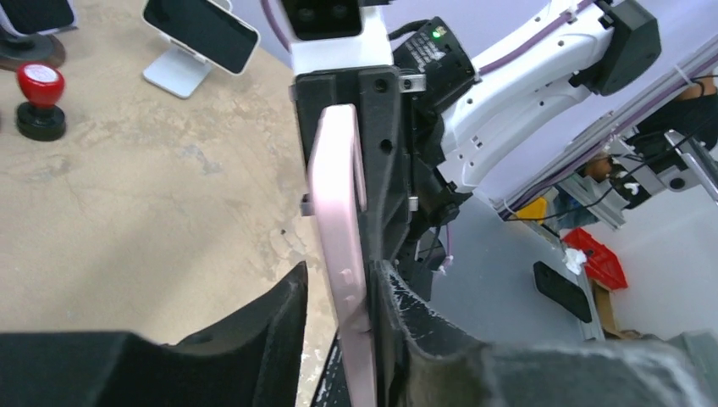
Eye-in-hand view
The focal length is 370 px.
fingertips to the pink-cased phone (cm):
6
